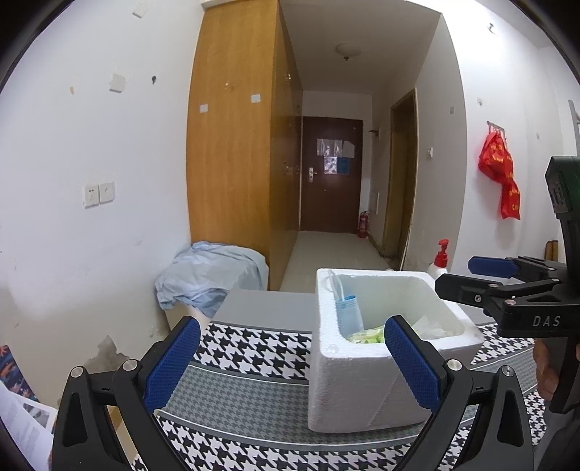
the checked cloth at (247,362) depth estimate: 34.0 centimetres
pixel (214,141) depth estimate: 124.9 centimetres
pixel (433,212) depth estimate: 152.6 centimetres
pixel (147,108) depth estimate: 80.6 centimetres
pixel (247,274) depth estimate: 124.1 centimetres
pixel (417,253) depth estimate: 182.7 centimetres
